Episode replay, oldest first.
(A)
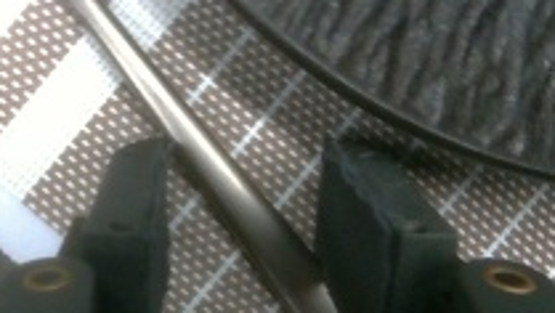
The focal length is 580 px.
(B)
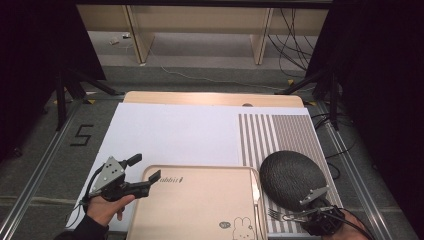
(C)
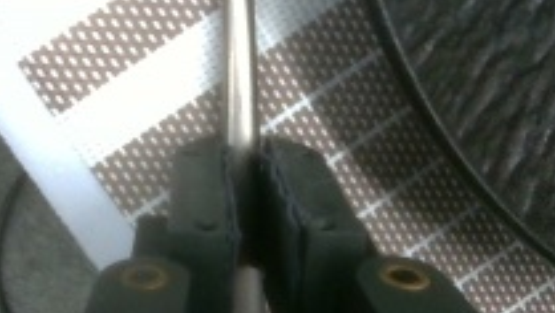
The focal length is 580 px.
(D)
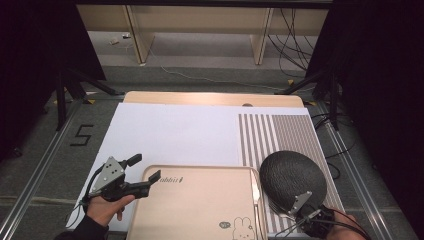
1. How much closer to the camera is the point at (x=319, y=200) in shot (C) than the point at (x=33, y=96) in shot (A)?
2.3 centimetres.
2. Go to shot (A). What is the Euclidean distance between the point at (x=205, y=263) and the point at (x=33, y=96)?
About 4.5 centimetres.
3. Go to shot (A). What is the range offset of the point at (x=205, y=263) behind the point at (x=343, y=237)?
About 2.4 centimetres.
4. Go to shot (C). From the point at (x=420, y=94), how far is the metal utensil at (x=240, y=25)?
About 3.2 centimetres.
